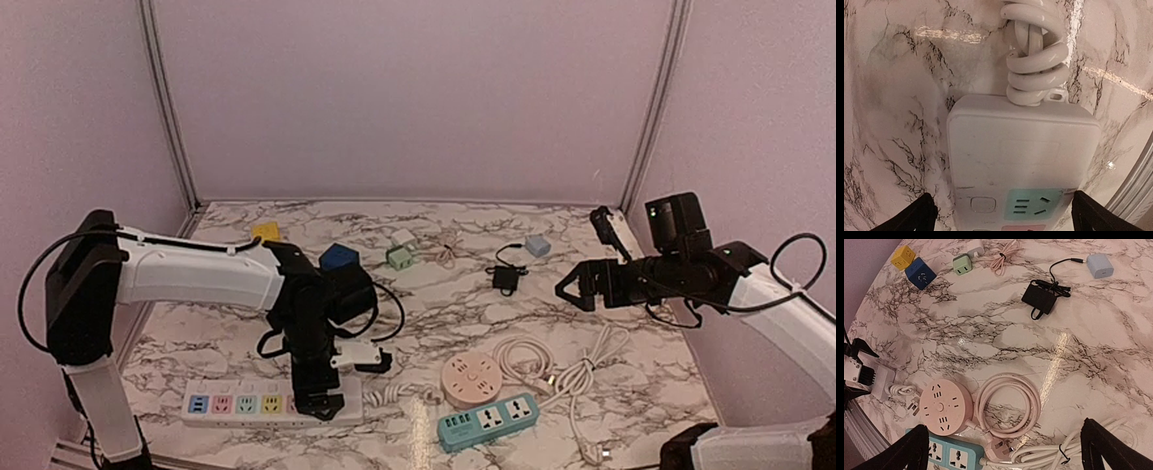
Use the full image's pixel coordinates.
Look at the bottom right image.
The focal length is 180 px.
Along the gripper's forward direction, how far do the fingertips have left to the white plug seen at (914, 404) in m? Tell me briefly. The white plug seen at (914, 404): 0.166m.
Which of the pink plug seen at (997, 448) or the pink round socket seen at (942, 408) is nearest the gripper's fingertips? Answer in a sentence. The pink plug sits closer.
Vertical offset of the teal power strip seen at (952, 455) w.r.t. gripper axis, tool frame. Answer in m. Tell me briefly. 0.177m down.
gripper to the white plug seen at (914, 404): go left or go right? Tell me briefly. Left for the white plug seen at (914, 404).
